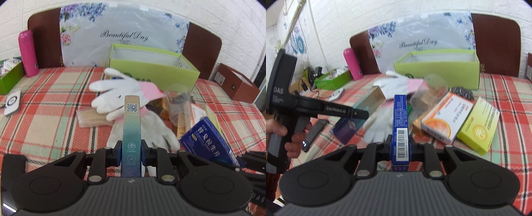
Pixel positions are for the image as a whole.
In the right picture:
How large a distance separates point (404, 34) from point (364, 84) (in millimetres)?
294

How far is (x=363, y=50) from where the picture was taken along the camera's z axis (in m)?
0.620

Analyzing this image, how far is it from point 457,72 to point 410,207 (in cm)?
35.6

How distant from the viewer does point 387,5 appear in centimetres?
42.6

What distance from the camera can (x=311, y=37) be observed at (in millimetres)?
764

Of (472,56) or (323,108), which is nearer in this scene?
(323,108)

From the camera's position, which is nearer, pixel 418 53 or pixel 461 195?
pixel 461 195

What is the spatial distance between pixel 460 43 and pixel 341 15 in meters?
0.694

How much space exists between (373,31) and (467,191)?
0.656m

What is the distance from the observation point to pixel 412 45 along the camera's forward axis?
489 millimetres

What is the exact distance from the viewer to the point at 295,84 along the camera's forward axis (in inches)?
32.55

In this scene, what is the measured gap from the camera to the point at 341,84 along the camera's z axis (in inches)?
25.52

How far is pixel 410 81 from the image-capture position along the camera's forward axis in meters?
0.351

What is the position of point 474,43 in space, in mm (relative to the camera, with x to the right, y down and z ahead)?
(287, -243, 361)

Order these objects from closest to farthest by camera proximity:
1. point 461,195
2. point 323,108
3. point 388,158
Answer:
point 461,195, point 388,158, point 323,108

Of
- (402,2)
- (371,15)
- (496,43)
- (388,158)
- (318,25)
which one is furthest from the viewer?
(318,25)

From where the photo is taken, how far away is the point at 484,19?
0.281m

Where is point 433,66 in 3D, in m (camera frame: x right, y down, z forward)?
(0.102, -0.121, 0.345)

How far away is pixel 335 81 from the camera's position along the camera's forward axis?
24.12 inches

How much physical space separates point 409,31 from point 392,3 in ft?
0.571

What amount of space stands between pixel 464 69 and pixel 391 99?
224mm

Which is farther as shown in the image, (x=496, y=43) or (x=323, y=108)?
(x=496, y=43)

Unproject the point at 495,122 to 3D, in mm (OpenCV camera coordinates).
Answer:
(199, 31, 199)
